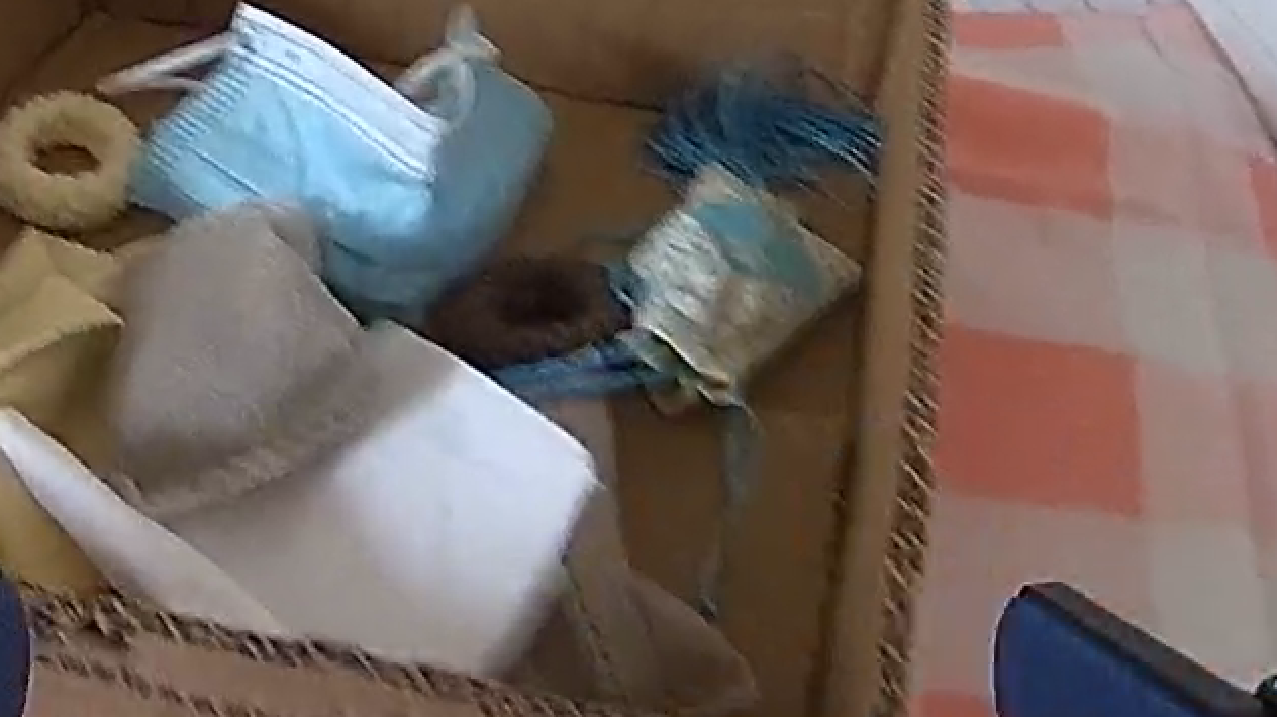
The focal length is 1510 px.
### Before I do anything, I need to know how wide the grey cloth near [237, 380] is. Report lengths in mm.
Roughly 53 mm

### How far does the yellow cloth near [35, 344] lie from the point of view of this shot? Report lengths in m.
Roughly 0.298 m

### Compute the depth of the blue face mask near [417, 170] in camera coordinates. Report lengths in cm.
Roughly 32.3 cm

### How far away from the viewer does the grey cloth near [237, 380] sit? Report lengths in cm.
Roughly 29.6 cm

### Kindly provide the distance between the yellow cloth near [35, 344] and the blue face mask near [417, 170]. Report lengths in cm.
Roughly 8.9 cm

